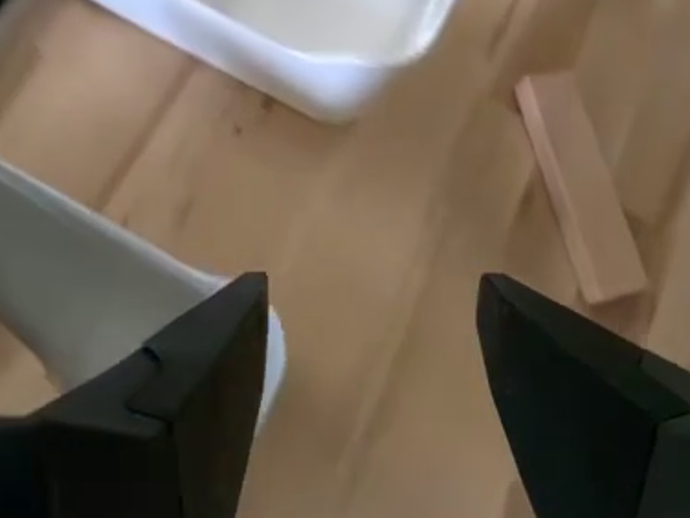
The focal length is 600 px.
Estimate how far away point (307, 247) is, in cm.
28.3
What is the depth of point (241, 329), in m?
0.08
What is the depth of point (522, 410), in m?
0.09
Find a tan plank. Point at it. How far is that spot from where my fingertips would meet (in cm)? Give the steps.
Where the fingertips would meet: at (383, 304), depth ≈ 11.0 cm
Tan plank: at (604, 252), depth ≈ 29.3 cm
Ahead = object depth - fingertip depth = 29.3 - 11.0 = 18.3 cm
Right of the fingertips ≈ 12.6 cm
Down from the fingertips ≈ 0.7 cm
Distance = √(ahead² + right² + down²) = √(18.3² + 12.6² + 0.7²) = 22.2 cm
